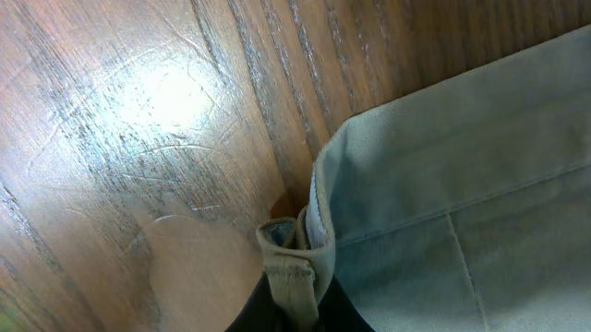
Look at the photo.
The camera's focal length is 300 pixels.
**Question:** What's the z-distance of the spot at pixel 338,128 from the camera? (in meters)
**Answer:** approximately 0.082 meters

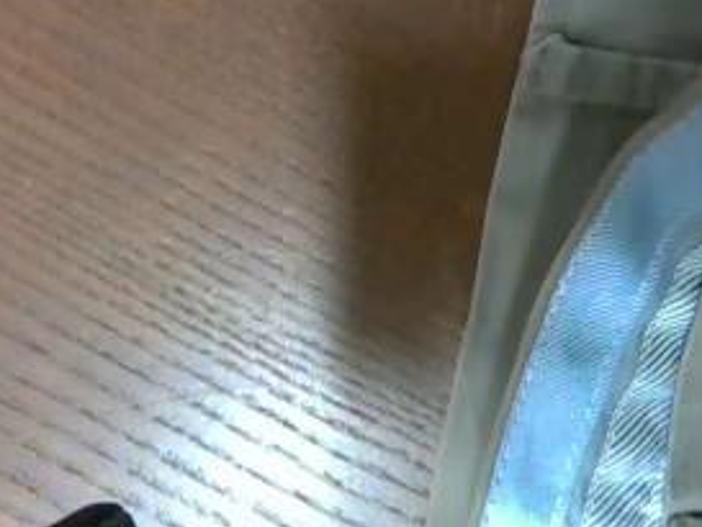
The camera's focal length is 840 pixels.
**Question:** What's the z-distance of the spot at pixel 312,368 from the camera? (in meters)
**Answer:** approximately 0.174 meters

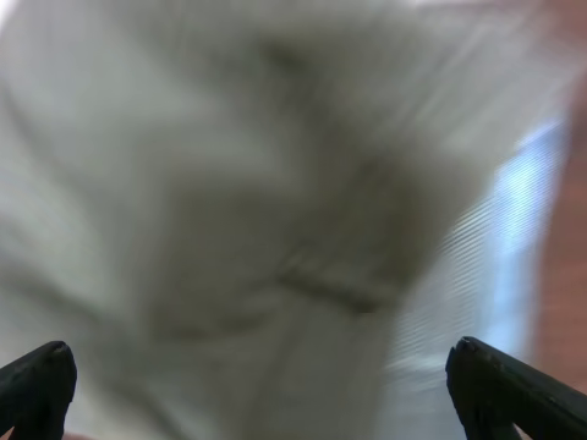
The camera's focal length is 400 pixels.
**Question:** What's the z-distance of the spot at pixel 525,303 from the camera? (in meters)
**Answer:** approximately 0.194 meters

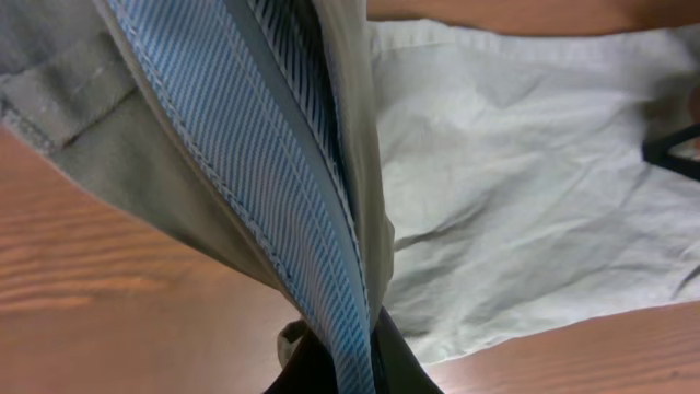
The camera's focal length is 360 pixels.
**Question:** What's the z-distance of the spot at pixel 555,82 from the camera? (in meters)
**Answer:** approximately 0.326 meters

